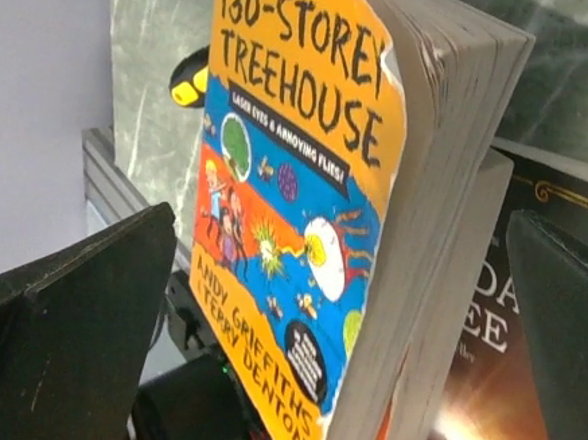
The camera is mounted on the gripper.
**Give the lateral move that would center the gripper on the book at x=365, y=71. (Unit: centimeters)**
right by 0.7

**From where this photo was taken, how far away is the book at x=365, y=71 in centimeters?**
15.8

